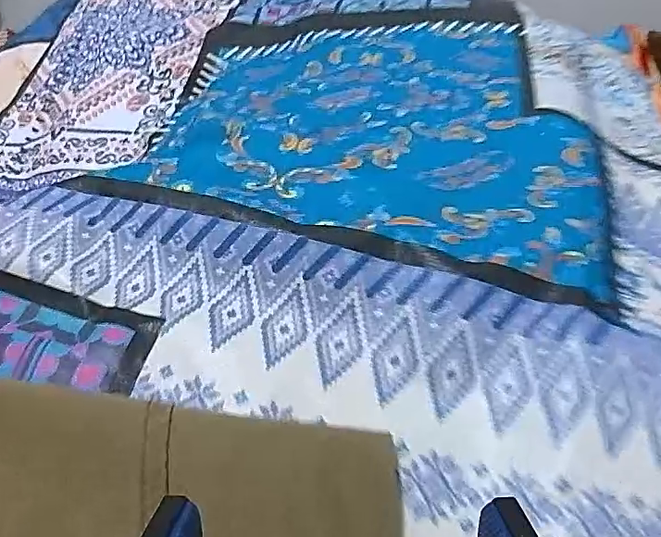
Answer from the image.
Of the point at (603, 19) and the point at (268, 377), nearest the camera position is the point at (268, 377).
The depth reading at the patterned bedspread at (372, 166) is 9.0 inches.
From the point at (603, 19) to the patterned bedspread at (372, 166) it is 48.9 inches.
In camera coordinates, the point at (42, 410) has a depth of 6.0 inches.
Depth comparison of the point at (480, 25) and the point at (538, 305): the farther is the point at (480, 25).
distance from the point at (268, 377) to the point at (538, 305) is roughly 3.5 inches
